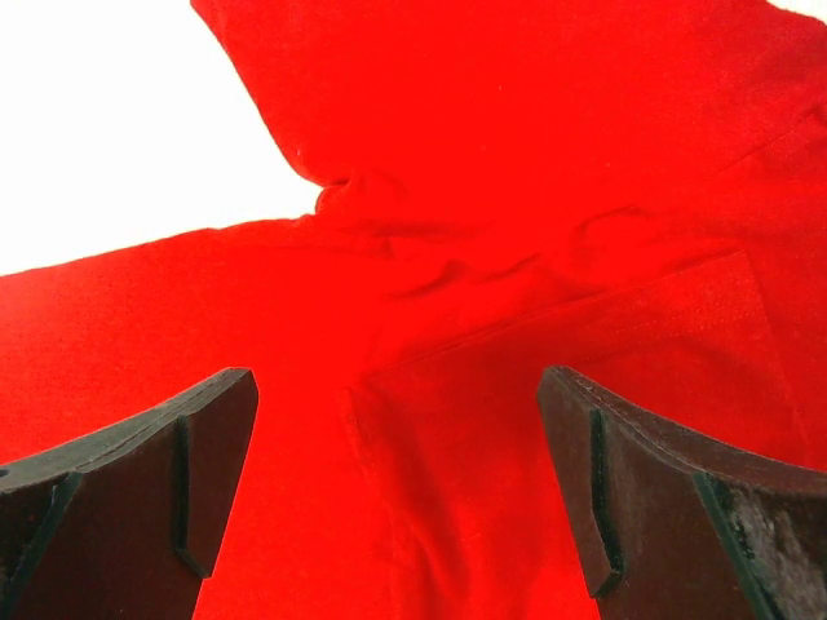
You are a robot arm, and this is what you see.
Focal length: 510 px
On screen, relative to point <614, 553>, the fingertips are higher.
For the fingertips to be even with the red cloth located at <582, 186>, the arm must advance 7.7 centimeters.
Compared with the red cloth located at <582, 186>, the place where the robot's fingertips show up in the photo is lower.
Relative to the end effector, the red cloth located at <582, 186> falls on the right.
